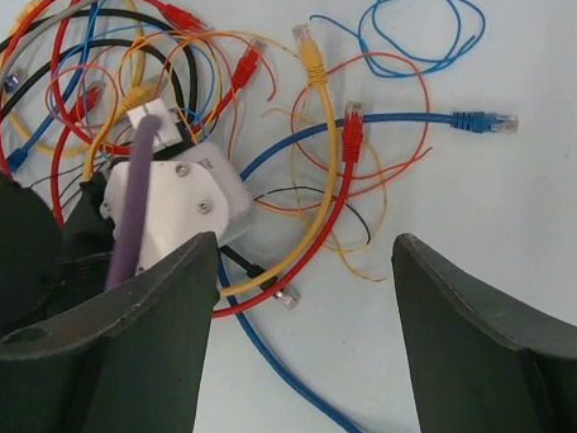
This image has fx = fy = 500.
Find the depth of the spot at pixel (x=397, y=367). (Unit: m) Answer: approx. 0.348 meters
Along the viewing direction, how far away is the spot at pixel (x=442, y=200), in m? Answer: approx. 0.347 meters
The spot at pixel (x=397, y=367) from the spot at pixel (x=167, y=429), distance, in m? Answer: approx. 0.274 meters
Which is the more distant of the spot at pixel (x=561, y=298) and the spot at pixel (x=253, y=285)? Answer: the spot at pixel (x=253, y=285)
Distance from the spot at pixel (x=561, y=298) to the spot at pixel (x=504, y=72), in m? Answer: approx. 0.159 meters
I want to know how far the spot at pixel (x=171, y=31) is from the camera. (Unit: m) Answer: approx. 0.423 meters
